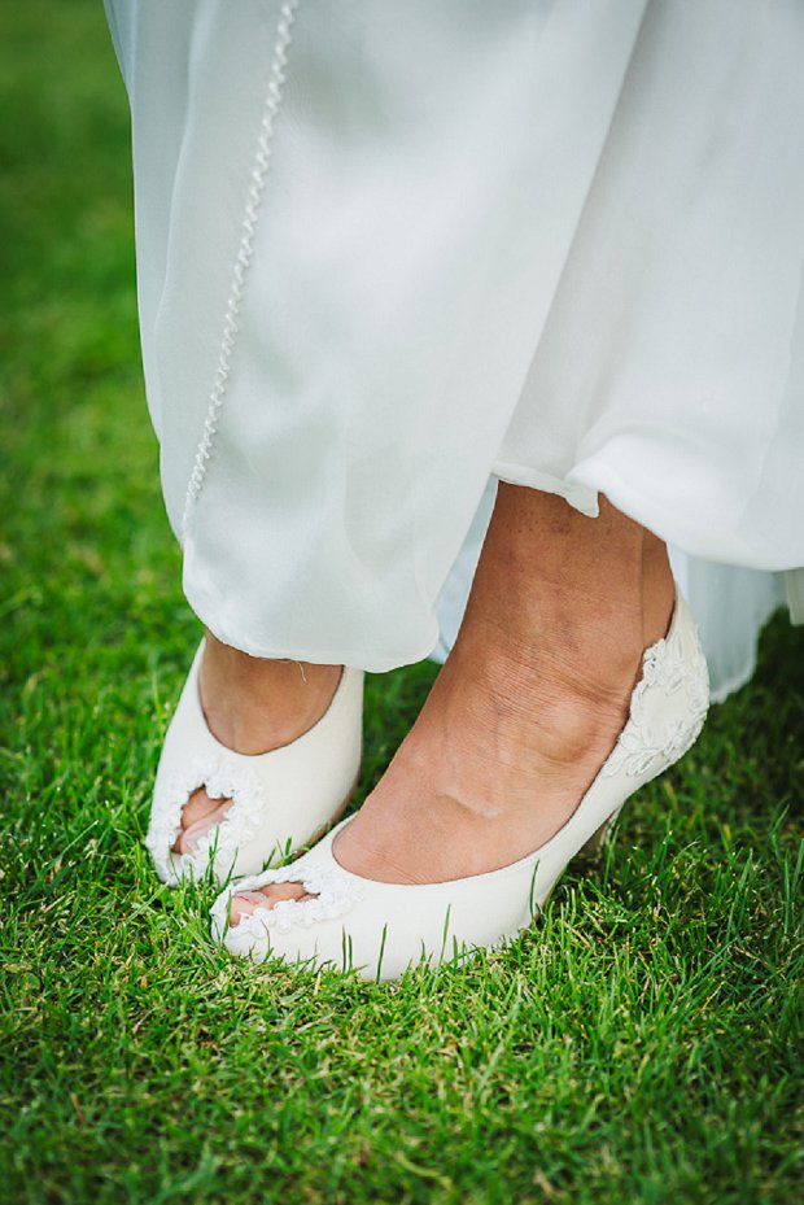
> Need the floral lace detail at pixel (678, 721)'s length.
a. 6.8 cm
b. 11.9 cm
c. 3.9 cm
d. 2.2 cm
a
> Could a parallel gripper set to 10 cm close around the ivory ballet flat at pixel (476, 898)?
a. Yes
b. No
a
